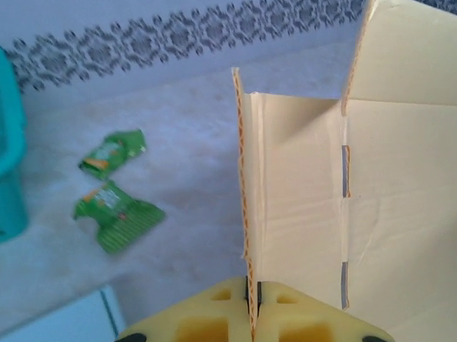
To slip past the paper box located at (390,193) without contact, should the gripper travel along the left or right part of the frame?
left

Trimming one side off the image so that the part of the paper box located at (390,193) is cut out, which side goes, the left or right?
right

